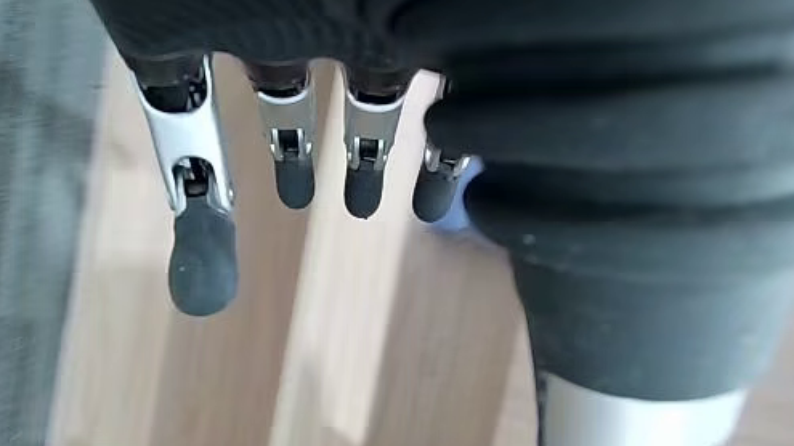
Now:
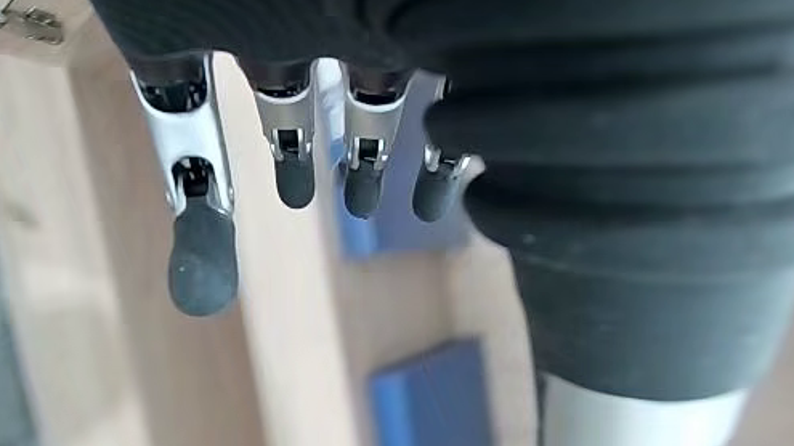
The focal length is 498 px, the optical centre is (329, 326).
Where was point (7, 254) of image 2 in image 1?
[101, 145]
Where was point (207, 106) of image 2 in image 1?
on the gripper
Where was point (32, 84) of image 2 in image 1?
out of view
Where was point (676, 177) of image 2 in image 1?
on the gripper
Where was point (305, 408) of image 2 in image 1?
[323, 370]
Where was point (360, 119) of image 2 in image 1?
on the gripper
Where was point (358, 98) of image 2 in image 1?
on the gripper
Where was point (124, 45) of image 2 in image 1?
on the gripper
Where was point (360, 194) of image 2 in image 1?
on the gripper
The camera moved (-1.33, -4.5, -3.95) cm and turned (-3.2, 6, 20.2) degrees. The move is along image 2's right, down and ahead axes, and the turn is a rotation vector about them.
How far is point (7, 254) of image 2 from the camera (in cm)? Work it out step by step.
In image 1: (101, 145)
Lens distortion: small
With the camera's turn undone = (101, 145) rotated by (3.2, -6, -20.2) degrees = (-28, 209)
Shift in y = 209 - 254 = -45 px
Pixels from centre = 209 - 326 = -117 px
Depth = (focal length * move down - pixels from centre * move ahead) / shift = (498 * (-4.5) - (-117) * (-3.95)) / (-45) = (-2241 - 462.15) / (-45) = -2703.15 / (-45) = 60.1 cm
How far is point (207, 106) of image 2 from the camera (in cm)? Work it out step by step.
In image 1: it moves with the camera, so can't triangulate
Depth: about 11.0 cm
